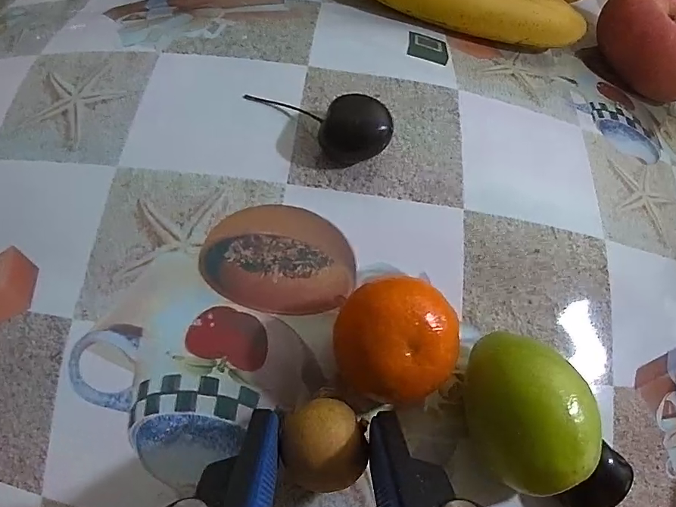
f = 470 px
Is the small orange at column 396, row 340 more than 8 cm wide, edge to edge? (yes/no)
=> no
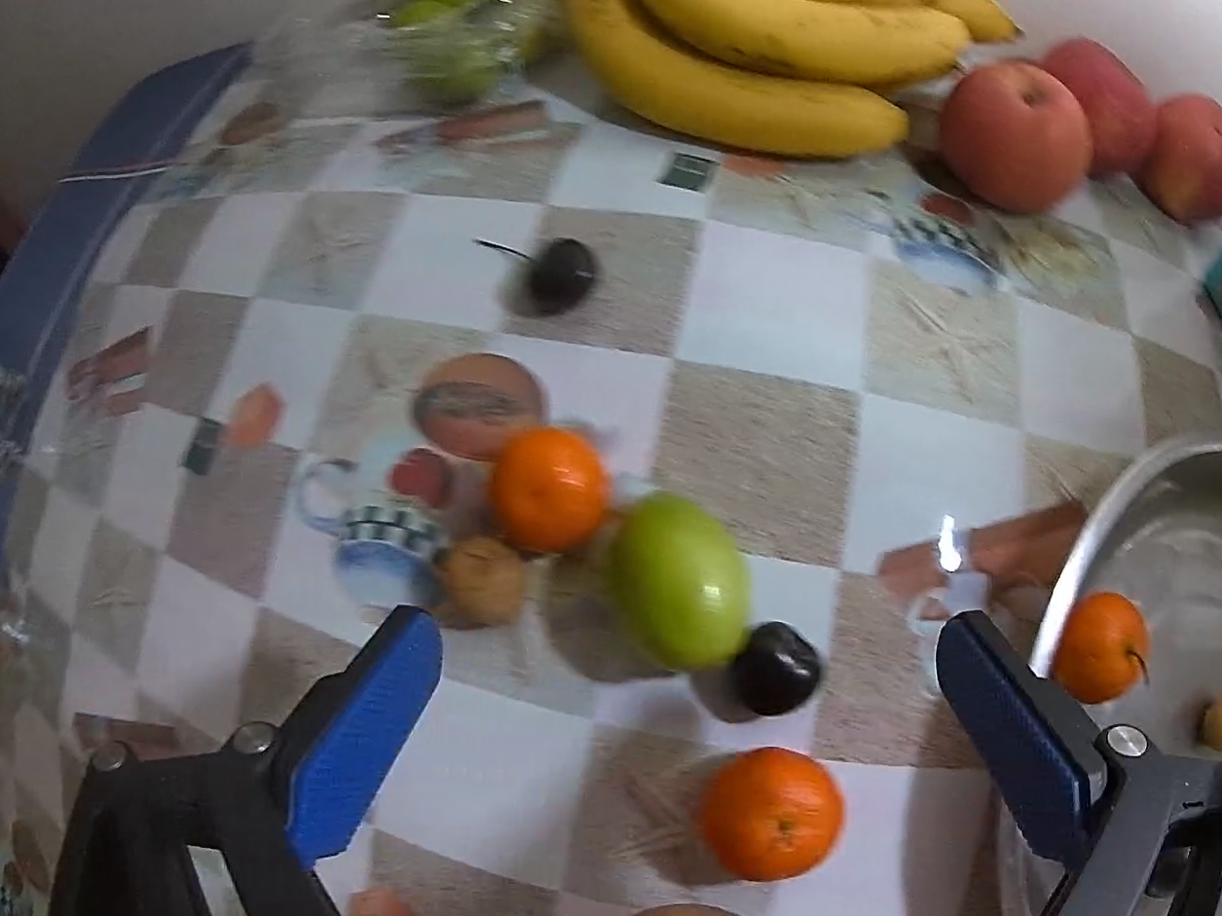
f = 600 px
Is the green fruit at column 676, row 568 more than 5.4 cm wide, edge to edge? (yes/no)
=> no
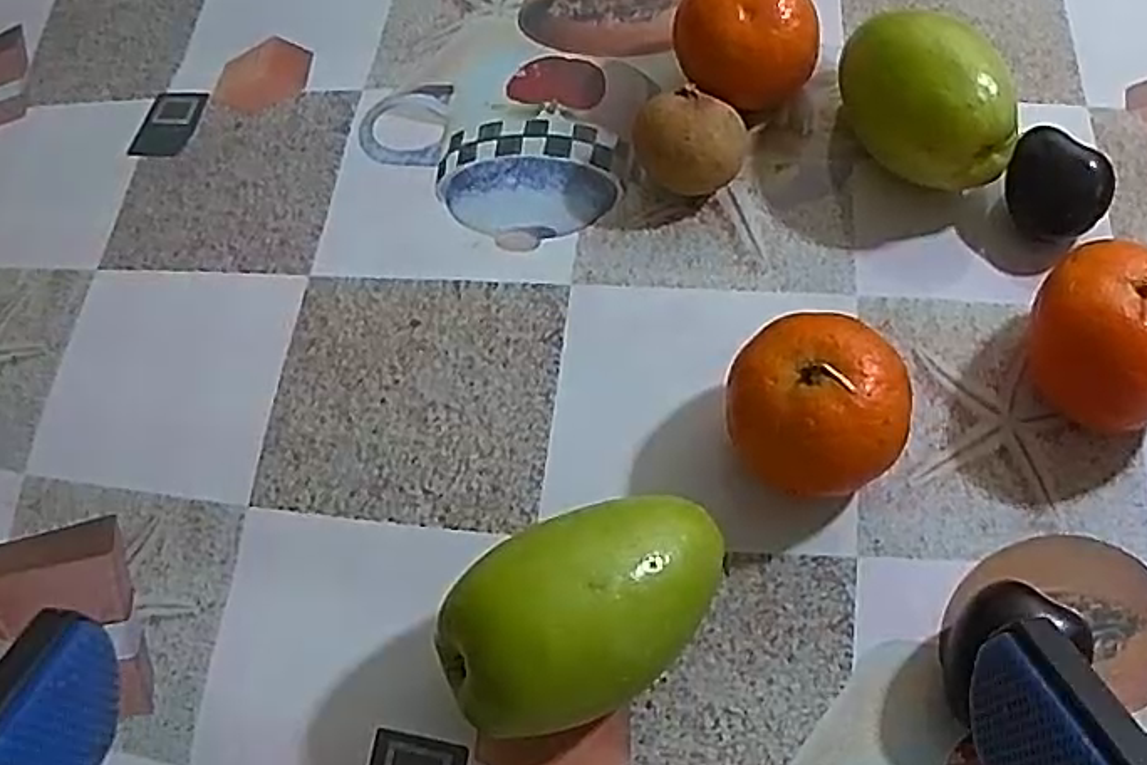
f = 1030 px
Is the brown fruit at column 690, row 138 more than 4 cm wide, edge to edge? (yes/no)
=> no
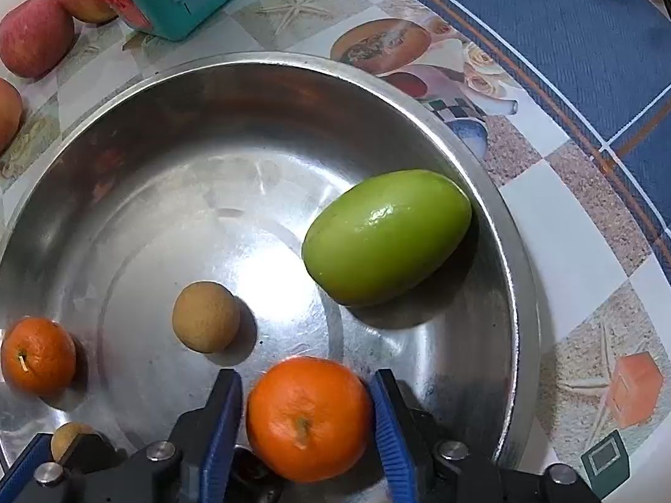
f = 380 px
Is the smooth green oval fruit at column 388, row 232 more than 2 cm wide, edge to edge? (yes/no)
=> yes
